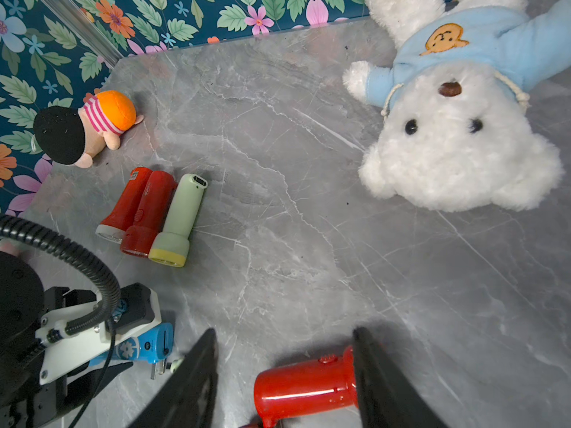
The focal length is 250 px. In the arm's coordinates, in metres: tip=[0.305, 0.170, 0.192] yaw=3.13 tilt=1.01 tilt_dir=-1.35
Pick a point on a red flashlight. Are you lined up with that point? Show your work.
Red flashlight: pixel (304, 388)
Going straight down, the gripper lands at: (344, 345)
Offset right in the image ≈ -0.033 m
Offset up in the image ≈ -0.029 m
Image right, in the arm's axes = (cos(yaw), sin(yaw)) = (cos(3.13), sin(3.13)) = (-1.000, 0.012)
Image up, in the arm's axes = (-sin(yaw), cos(yaw)) = (-0.012, -1.000)
Move = offset right * image right + offset up * image up = -0.033 * (-1.000, 0.012) + (-0.029) * (-0.012, -1.000) = (0.033, 0.029) m
Goal = tip + move = (0.305, 0.170) + (0.033, 0.029) = (0.338, 0.199) m
Length of the move = sqrt(0.033^2 + 0.029^2) = 0.044 m
Lined up (within 0.02 m)? 0.044 >= 0.02, so no
